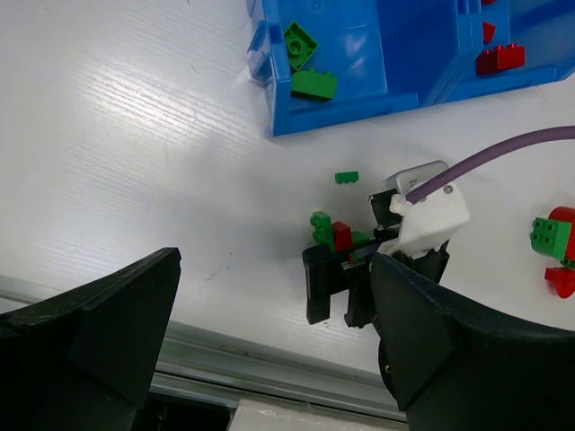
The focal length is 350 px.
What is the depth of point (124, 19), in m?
0.31
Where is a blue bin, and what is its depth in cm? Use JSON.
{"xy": [398, 56], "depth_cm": 33.4}
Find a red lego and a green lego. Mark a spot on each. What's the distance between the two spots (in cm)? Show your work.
Red lego: pixel (499, 58), depth ≈ 35.2 cm
Green lego: pixel (550, 235), depth ≈ 42.5 cm
Difference in the image plane ≈ 21.0 cm
Depth difference = 42.5 - 35.2 = 7.3 cm
Distance = sqrt(difference in the image plane^2 + depth difference^2) = sqrt(21.0^2 + 7.3^2) = 22.2 cm
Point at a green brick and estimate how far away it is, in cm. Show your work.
Location: (314, 85)
Edge pixels: (310, 99), (316, 73)
Apparent span = sqrt((316 - 310)^2 + (99 - 73)^2) = 27 px
True span ≈ 2.3 cm
Distance = focal length * true span / apparent span = 350 * 2.3 / 27 = 29.8 cm
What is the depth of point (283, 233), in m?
0.38
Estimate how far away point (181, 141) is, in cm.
33.7
